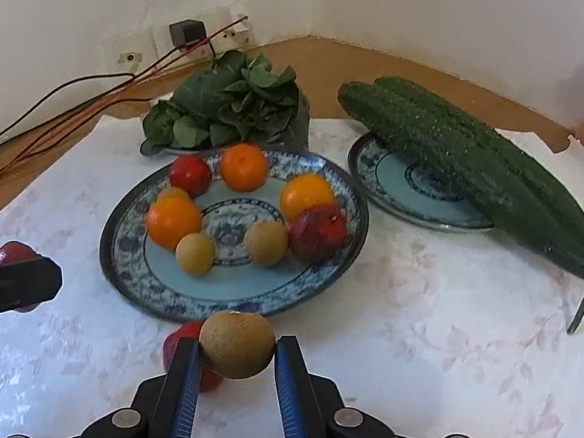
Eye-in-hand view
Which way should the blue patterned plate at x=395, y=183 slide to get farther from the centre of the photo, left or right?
right
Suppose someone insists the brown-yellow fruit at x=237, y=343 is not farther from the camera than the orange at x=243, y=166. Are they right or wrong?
right
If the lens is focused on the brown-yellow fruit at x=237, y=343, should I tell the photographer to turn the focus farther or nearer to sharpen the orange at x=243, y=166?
farther
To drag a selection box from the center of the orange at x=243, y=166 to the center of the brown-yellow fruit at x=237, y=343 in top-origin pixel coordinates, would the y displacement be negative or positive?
positive
